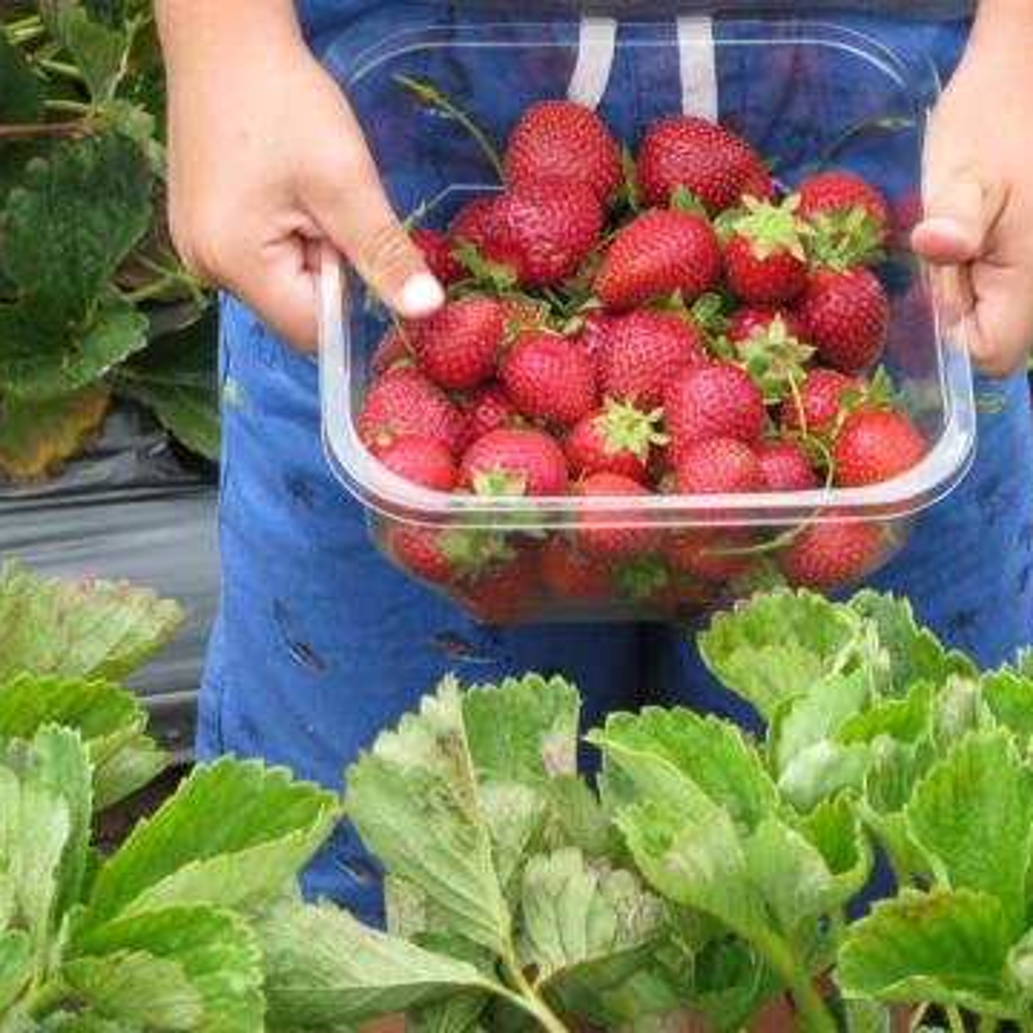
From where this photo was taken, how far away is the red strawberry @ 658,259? 45.7 inches
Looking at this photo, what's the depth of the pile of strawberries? 45.0 inches
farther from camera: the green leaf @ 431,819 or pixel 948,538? Pixel 948,538
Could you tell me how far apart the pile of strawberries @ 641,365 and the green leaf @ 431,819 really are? 11.0 inches
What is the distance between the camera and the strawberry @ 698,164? 46.6 inches
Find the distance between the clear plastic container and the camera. 48.4 inches
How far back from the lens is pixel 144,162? 66.9 inches
